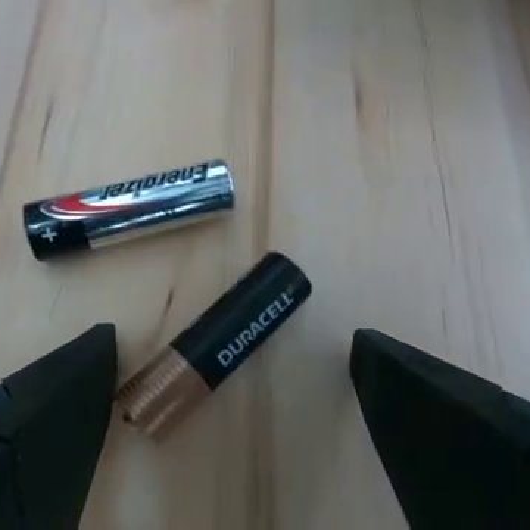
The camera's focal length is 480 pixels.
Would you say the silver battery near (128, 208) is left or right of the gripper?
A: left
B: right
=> A
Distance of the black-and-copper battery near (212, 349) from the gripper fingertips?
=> 0.4 inches.
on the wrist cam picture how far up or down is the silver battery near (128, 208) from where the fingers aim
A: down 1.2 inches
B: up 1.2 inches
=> B
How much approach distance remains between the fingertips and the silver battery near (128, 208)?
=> 0.4 inches.
